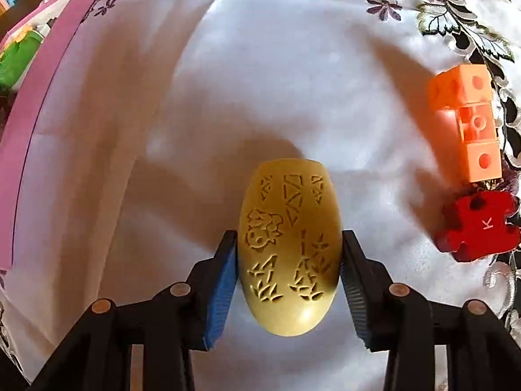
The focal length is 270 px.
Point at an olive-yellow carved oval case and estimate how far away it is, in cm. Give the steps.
Position in the image: (290, 221)
Opposite edges: (238, 247), (341, 247)
Size in the image = 341 - 238 = 103 px
Actual size ≈ 4.1 cm
Depth = focal length × actual size / size in the image = 270 × 4.1 / 103 = 10.7 cm
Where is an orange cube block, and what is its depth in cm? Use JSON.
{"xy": [465, 84], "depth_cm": 10.9}
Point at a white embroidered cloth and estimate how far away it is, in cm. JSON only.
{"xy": [199, 70], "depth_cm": 16.0}
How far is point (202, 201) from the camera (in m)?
0.131
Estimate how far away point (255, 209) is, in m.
0.108
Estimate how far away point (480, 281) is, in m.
0.108
